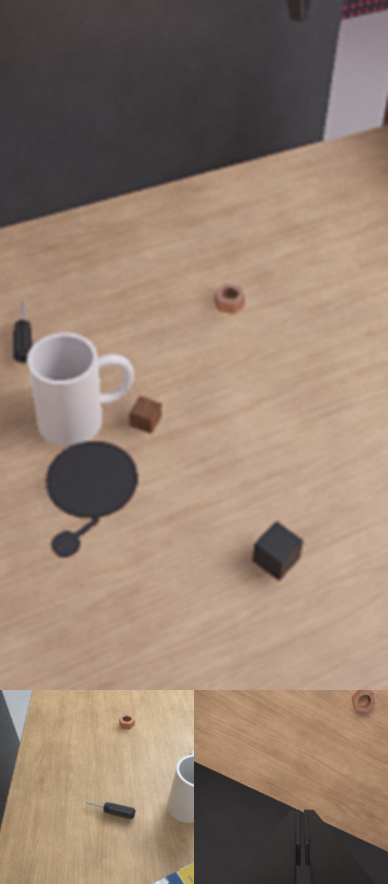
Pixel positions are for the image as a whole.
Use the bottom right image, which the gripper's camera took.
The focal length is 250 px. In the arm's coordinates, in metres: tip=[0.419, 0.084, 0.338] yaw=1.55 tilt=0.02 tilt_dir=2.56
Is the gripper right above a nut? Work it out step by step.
Nut: pixel (369, 703)
Spot straight below the gripper: (296, 702)
Offset right in the image ≈ 0.116 m
Offset up in the image ≈ -0.002 m
Image right, in the arm's axes = (cos(yaw), sin(yaw)) = (cos(1.55), sin(1.55)) = (0.021, 1.000)
Image up, in the arm's axes = (-sin(yaw), cos(yaw)) = (-1.000, 0.021)
Move = offset right · image right + offset up · image up = 0.116 · (0.021, 1.000) + (-0.002) · (-1.000, 0.021) = (0.004, 0.116) m
Goal = tip + move = (0.419, 0.084) + (0.004, 0.116) = (0.423, 0.200) m
Distance to move = √(0.004² + 0.116²) = 0.116 m
Lined up (within 0.02 m)? 0.116 ≥ 0.02, so no
